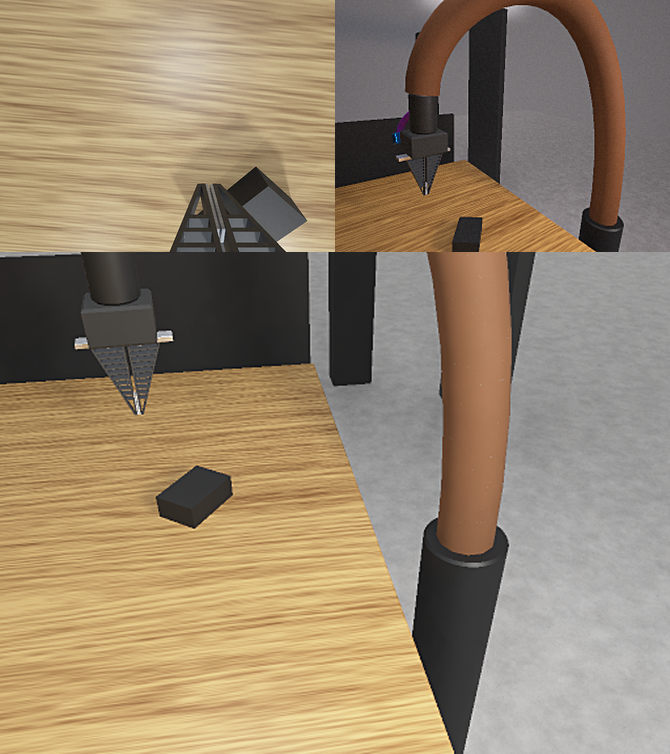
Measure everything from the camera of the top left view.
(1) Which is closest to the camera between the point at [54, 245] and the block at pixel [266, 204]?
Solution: The block at pixel [266, 204]
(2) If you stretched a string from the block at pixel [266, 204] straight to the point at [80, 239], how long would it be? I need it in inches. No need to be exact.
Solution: Around 7 in
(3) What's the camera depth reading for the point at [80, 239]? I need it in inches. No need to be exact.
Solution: Around 9 in
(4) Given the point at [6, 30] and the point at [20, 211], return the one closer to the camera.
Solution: The point at [6, 30]
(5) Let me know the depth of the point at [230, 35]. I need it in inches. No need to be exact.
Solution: Around 7 in
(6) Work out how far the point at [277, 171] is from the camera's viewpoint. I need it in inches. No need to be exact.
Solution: Around 8 in
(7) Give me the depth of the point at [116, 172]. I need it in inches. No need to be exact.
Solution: Around 8 in
